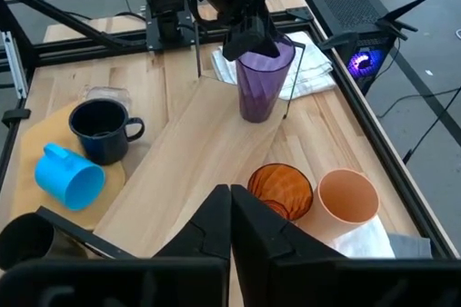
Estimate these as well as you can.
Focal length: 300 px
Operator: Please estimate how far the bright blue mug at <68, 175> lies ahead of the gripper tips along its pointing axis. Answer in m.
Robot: 0.325 m
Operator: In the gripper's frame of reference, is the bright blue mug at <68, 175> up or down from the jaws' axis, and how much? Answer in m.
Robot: 0.153 m down
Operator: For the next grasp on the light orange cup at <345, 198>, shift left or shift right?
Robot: Right
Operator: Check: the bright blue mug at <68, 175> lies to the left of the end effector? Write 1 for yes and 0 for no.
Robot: 1
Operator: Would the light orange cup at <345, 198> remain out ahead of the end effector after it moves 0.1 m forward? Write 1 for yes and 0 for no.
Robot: 1
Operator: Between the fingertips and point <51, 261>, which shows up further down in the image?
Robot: Point <51, 261>
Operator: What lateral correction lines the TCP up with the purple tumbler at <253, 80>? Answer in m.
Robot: 0.064 m right
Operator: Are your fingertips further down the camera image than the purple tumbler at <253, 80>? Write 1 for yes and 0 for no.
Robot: 1
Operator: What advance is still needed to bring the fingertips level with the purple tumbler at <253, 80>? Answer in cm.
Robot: 36.4 cm
